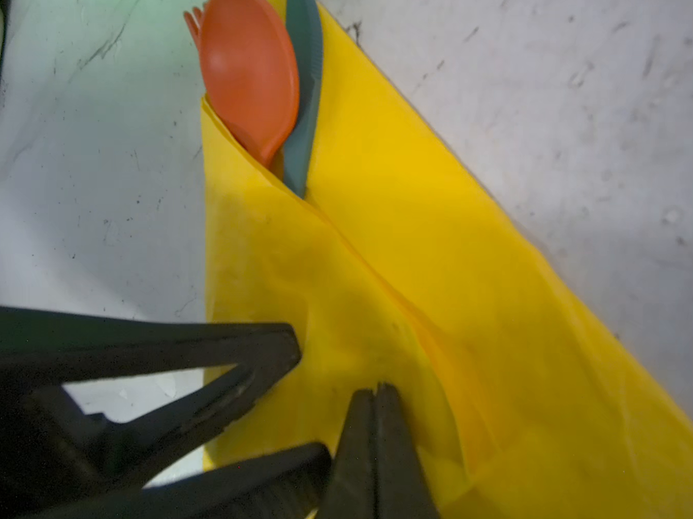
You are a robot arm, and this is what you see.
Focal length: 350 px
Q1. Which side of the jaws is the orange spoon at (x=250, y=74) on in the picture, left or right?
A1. left

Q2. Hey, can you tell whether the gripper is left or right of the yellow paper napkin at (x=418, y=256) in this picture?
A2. left

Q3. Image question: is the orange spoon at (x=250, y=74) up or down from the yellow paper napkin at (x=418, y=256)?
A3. up

